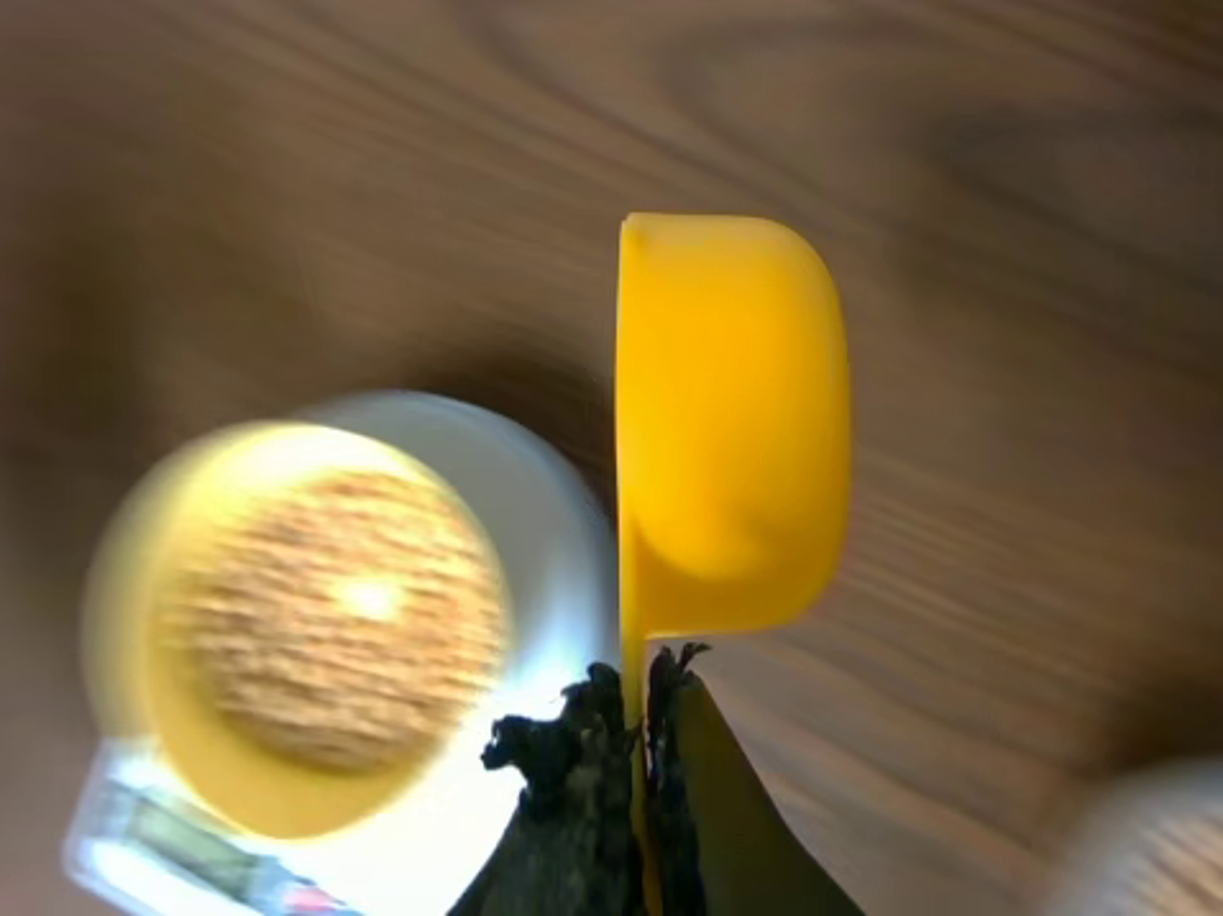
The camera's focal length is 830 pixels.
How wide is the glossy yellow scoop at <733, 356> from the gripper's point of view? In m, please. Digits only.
0.030
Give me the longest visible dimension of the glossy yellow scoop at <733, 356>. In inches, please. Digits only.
2.1
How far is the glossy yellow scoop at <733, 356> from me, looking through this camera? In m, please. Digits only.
0.102
